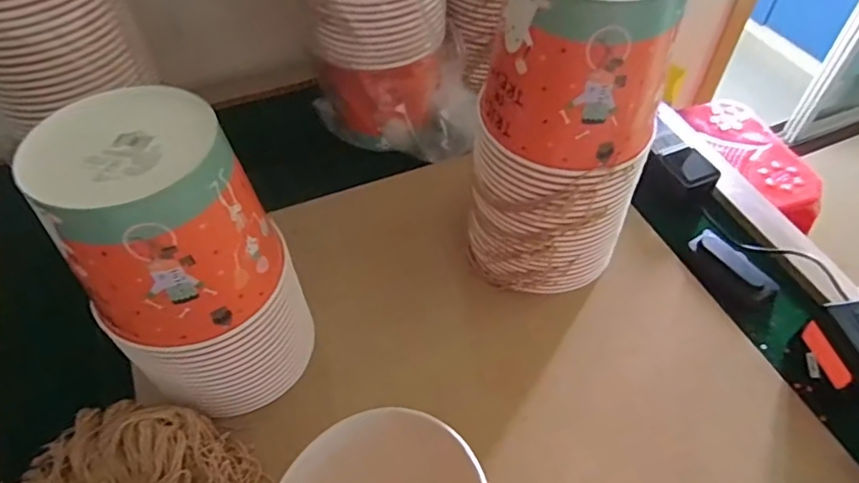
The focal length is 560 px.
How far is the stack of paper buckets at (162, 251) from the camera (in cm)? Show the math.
Edge pixels: (85, 98), (265, 406)
Actual size ≈ 29.2 cm
Size in the image = √((265 - 85)² + (406 - 98)²) = 357 px
Depth = focal length · actual size / size in the image = 560 · 29.2 / 357 = 45.8 cm
